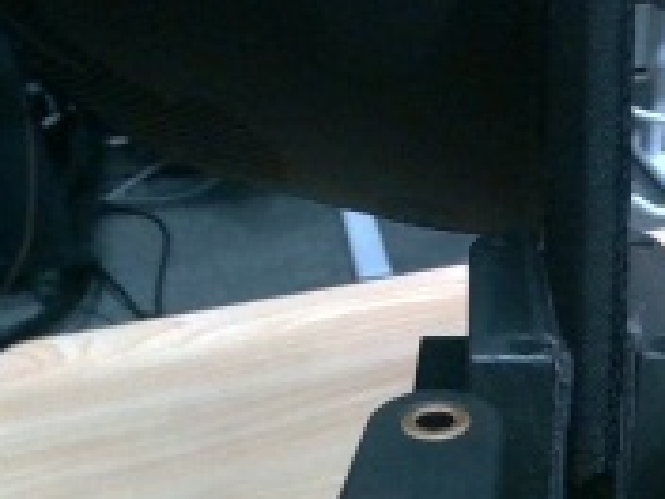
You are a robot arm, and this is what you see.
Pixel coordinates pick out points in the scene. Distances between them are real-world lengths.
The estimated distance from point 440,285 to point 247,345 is 5 in.
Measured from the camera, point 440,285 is 22 in away.
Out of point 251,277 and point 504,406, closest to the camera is point 504,406.
